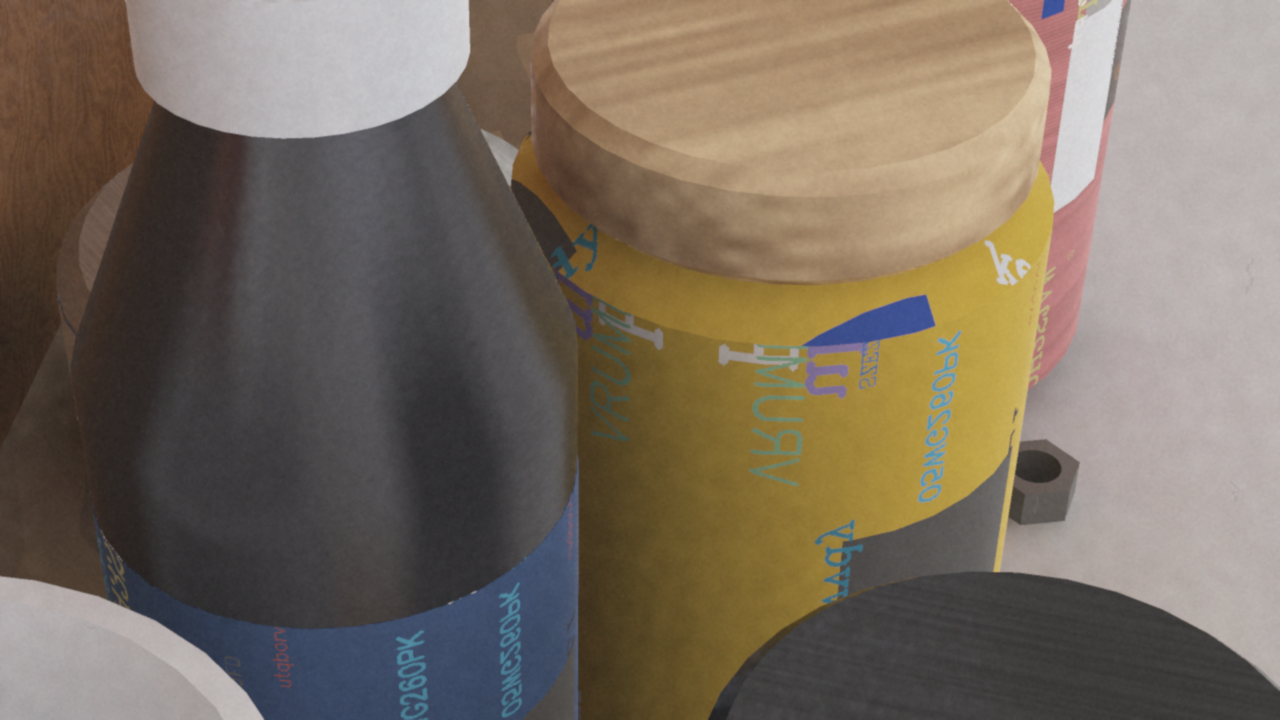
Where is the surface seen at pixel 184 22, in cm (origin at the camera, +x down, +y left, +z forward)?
(-2.8, 3.8, 19.2)

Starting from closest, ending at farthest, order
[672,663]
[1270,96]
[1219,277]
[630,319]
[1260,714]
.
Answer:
[1260,714], [630,319], [672,663], [1219,277], [1270,96]

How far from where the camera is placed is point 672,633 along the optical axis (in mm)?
285

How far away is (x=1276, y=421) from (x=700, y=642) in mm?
149

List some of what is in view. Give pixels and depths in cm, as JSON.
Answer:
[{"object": "jar", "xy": [782, 309], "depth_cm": 25.6}]

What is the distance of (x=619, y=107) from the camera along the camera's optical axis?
0.256 metres

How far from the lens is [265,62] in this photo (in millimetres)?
192

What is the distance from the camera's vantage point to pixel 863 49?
26.7cm

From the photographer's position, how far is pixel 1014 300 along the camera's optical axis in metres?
0.267

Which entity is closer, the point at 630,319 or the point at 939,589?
the point at 939,589

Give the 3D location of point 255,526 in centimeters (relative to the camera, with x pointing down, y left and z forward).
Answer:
(1.5, 3.5, 21.0)

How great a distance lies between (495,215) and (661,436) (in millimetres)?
60

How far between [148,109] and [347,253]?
0.856 feet

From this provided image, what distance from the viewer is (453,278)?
0.209 m

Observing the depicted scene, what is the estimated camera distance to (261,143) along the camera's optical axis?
0.199 m

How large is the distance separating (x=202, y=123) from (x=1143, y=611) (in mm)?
94

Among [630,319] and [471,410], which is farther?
[630,319]

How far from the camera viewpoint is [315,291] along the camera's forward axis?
0.203m
